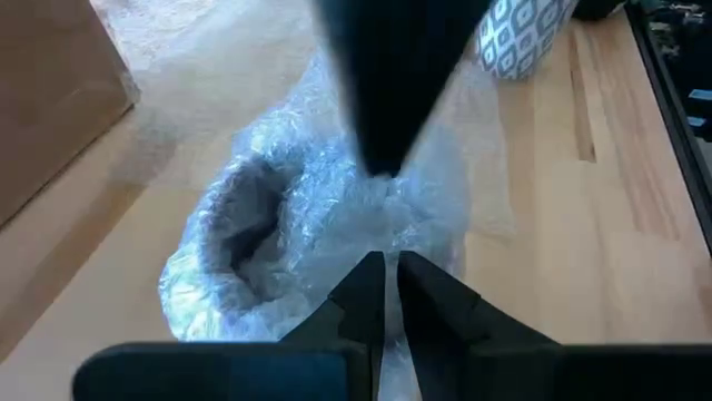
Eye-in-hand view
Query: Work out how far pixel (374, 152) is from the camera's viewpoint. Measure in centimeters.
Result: 11.0 cm
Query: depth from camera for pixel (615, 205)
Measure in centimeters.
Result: 25.6 cm
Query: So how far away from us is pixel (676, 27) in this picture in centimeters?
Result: 47.2 cm
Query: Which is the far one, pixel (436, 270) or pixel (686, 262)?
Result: Pixel (686, 262)
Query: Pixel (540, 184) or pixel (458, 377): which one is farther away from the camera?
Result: Pixel (540, 184)
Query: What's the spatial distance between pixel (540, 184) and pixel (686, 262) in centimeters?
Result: 10.0 cm
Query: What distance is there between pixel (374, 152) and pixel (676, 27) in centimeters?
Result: 59.3 cm
